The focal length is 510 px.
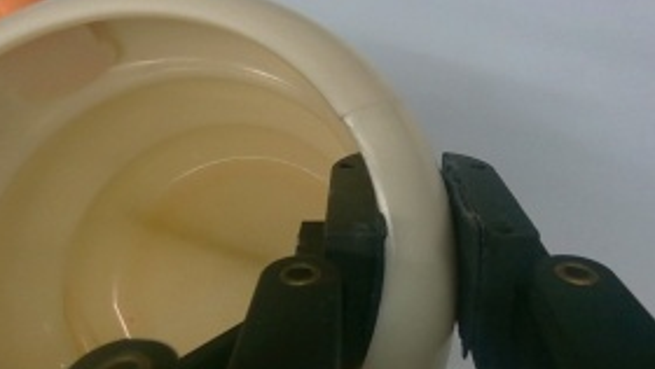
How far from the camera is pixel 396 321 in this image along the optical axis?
7.7 cm

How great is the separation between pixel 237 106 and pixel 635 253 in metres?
0.16

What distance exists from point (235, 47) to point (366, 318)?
0.07 meters

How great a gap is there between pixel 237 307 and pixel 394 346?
0.09m

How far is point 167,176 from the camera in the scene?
0.16 m

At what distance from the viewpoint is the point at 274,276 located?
0.07 metres

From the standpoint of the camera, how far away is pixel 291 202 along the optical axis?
0.16 metres

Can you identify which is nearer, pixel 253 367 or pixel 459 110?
pixel 253 367

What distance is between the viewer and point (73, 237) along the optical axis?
152mm

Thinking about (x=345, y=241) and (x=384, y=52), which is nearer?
(x=345, y=241)

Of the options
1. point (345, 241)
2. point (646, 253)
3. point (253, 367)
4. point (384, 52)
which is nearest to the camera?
point (253, 367)

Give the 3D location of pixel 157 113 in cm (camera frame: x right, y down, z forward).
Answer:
(-4.7, -2.0, 14.3)

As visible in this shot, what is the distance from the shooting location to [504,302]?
0.07m

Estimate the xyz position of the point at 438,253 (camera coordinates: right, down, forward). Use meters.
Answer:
(0.018, 0.011, 0.080)

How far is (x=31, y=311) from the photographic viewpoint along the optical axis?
14.0 centimetres

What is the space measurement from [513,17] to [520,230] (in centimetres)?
17.1

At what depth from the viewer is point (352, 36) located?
22.2 cm

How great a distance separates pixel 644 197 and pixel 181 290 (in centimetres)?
17.5

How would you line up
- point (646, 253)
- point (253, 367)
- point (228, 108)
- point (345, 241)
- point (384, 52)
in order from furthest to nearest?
point (384, 52), point (646, 253), point (228, 108), point (345, 241), point (253, 367)

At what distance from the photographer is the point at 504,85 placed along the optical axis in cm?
20.8

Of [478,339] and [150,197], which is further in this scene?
[150,197]

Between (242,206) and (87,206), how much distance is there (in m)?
0.04

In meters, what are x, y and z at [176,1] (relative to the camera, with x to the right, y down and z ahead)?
(-0.029, -0.035, 0.099)
